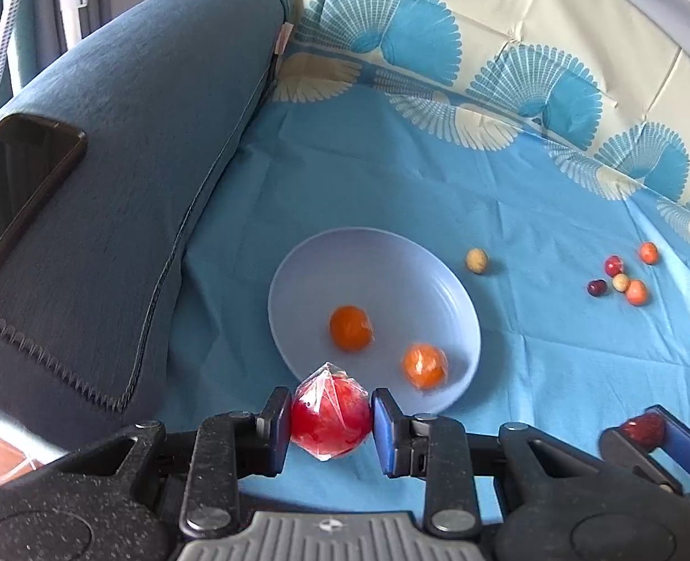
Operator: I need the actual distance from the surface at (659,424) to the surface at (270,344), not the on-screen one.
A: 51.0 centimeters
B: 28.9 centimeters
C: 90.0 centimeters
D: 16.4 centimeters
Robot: B
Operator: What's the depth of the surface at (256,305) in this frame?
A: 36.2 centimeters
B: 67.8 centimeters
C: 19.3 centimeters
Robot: A
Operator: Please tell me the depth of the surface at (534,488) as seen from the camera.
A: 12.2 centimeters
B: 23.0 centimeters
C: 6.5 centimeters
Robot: C
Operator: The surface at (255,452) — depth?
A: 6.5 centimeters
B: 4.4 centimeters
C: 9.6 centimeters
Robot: C
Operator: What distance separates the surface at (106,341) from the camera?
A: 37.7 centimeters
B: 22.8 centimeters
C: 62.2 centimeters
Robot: B
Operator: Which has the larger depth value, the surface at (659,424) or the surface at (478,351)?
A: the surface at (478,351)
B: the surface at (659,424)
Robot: A
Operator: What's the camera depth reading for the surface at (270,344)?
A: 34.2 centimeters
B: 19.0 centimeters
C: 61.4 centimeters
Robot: A
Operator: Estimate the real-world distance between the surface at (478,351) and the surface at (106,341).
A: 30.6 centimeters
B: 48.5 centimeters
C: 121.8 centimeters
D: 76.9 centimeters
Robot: A
